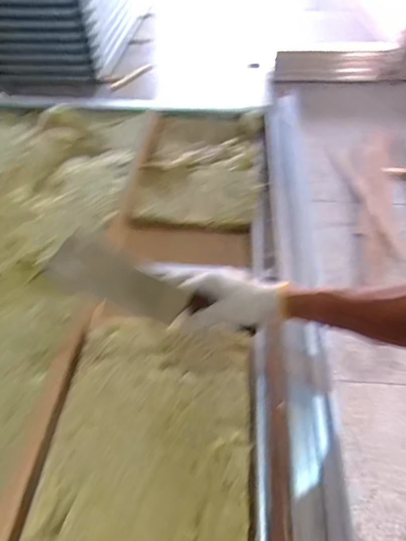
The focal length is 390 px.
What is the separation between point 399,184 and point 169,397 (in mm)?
2369

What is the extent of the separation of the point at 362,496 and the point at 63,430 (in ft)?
4.119

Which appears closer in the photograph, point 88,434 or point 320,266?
point 88,434

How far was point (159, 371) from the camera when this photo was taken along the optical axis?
58.9cm

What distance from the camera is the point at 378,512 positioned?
4.356 feet

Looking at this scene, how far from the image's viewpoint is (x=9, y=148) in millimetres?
1020

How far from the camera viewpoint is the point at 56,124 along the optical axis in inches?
41.42

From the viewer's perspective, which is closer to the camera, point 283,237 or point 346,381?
point 346,381

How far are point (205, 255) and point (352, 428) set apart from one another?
3.650 ft

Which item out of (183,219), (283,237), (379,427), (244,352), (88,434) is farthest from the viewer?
(283,237)

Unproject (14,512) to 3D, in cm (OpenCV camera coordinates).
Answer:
(-23.5, 30.2, 48.5)

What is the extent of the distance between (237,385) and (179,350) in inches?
4.15

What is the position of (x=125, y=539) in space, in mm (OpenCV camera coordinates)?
(-90, 314, 453)

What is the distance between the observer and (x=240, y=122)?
104.6 centimetres

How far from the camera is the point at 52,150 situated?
3.361 ft

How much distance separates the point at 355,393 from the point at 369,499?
38.6cm

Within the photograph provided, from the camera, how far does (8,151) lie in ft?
3.328

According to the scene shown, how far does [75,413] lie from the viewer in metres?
0.547

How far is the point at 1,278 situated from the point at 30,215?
15.2cm

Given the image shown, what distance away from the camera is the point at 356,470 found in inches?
56.04

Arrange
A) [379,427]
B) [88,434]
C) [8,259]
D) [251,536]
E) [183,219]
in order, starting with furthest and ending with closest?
[379,427]
[183,219]
[8,259]
[88,434]
[251,536]

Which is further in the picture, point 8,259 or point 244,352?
point 8,259

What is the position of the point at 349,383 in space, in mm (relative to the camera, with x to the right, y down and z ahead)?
(619, 476, 1643)
